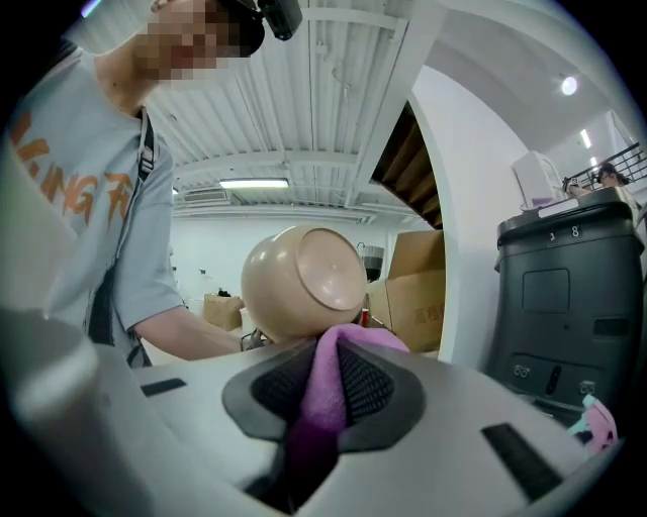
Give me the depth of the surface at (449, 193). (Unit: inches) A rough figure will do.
Somewhere near 24 inches.
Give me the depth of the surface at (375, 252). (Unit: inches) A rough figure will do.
Somewhere near 71 inches.
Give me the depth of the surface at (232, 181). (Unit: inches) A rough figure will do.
Somewhere near 84 inches.
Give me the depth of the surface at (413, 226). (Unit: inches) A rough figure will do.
Somewhere near 139 inches.
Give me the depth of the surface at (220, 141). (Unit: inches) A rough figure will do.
Somewhere near 64 inches.
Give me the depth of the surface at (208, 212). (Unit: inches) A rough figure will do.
Somewhere near 131 inches.
